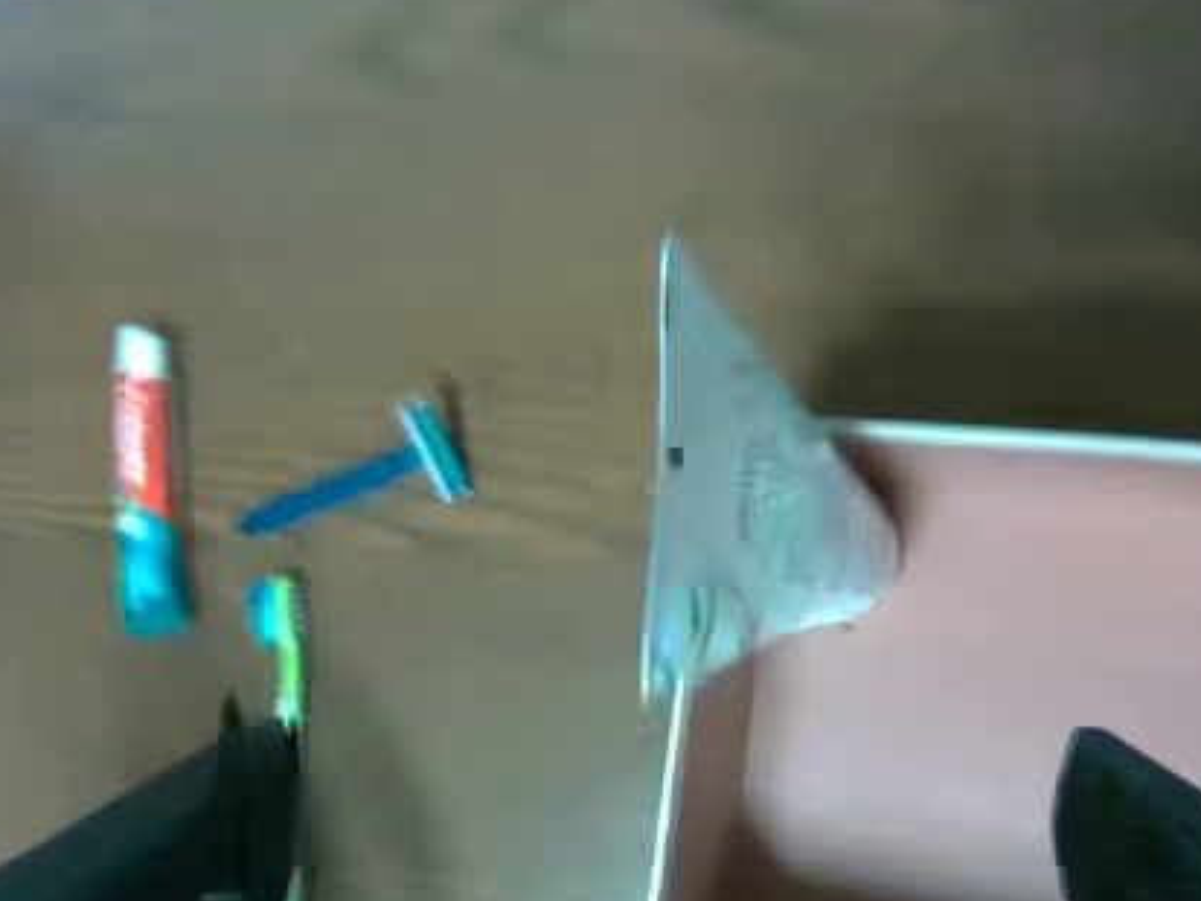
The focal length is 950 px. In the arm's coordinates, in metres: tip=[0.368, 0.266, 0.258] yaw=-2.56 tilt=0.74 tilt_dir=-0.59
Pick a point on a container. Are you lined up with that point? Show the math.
Container: at (1121, 667)
Spot straight below the gripper: (917, 720)
Gap right in the image: about 0.068 m
Gap up in the image: about 0.018 m
Image right, in the arm's axes = (cos(yaw), sin(yaw)) = (cos(-2.56), sin(-2.56)) = (-0.836, -0.549)
Image up, in the arm's axes = (-sin(yaw), cos(yaw)) = (0.549, -0.836)
Move = gap right * image right + gap up * image up = 0.068 * (-0.836, -0.549) + 0.018 * (0.549, -0.836) = (-0.047, -0.052) m
Target = tip + move = (0.368, 0.266) + (-0.047, -0.052) = (0.321, 0.214) m
Distance to move = sqrt((-0.047)^2 + (-0.052)^2) = 0.070 m
Lined up (within 0.02 m)? 0.070 >= 0.02, so no
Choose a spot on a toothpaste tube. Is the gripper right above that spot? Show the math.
Toothpaste tube: at (141, 481)
Spot straight below the gripper: (917, 720)
Gap right in the image: about -0.346 m
Gap up in the image: about 0.100 m
Image right, in the arm's axes = (cos(yaw), sin(yaw)) = (cos(-2.56), sin(-2.56)) = (-0.836, -0.549)
Image up, in the arm's axes = (-sin(yaw), cos(yaw)) = (0.549, -0.836)
Move = gap right * image right + gap up * image up = -0.346 * (-0.836, -0.549) + 0.100 * (0.549, -0.836) = (0.344, 0.106) m
Target = tip + move = (0.368, 0.266) + (0.344, 0.106) = (0.712, 0.372) m
Distance to move = sqrt(0.344^2 + 0.106^2) = 0.360 m
Lined up (within 0.02 m)? 0.360 >= 0.02, so no
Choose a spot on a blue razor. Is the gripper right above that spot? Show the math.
Blue razor: at (359, 481)
Spot straight below the gripper: (917, 720)
Gap right in the image: about -0.236 m
Gap up in the image: about 0.098 m
Image right, in the arm's axes = (cos(yaw), sin(yaw)) = (cos(-2.56), sin(-2.56)) = (-0.836, -0.549)
Image up, in the arm's axes = (-sin(yaw), cos(yaw)) = (0.549, -0.836)
Move = gap right * image right + gap up * image up = -0.236 * (-0.836, -0.549) + 0.098 * (0.549, -0.836) = (0.251, 0.048) m
Target = tip + move = (0.368, 0.266) + (0.251, 0.048) = (0.619, 0.314) m
Distance to move = sqrt(0.251^2 + 0.048^2) = 0.256 m
Lined up (within 0.02 m)? 0.256 >= 0.02, so no
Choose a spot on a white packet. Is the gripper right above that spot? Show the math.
White packet: at (748, 489)
Spot straight below the gripper: (917, 720)
Gap right in the image: about -0.014 m
Gap up in the image: about 0.049 m
Image right, in the arm's axes = (cos(yaw), sin(yaw)) = (cos(-2.56), sin(-2.56)) = (-0.836, -0.549)
Image up, in the arm's axes = (-sin(yaw), cos(yaw)) = (0.549, -0.836)
Move = gap right * image right + gap up * image up = -0.014 * (-0.836, -0.549) + 0.049 * (0.549, -0.836) = (0.039, -0.033) m
Target = tip + move = (0.368, 0.266) + (0.039, -0.033) = (0.407, 0.233) m
Distance to move = sqrt(0.039^2 + (-0.033)^2) = 0.051 m
Lined up (within 0.02 m)? 0.051 >= 0.02, so no
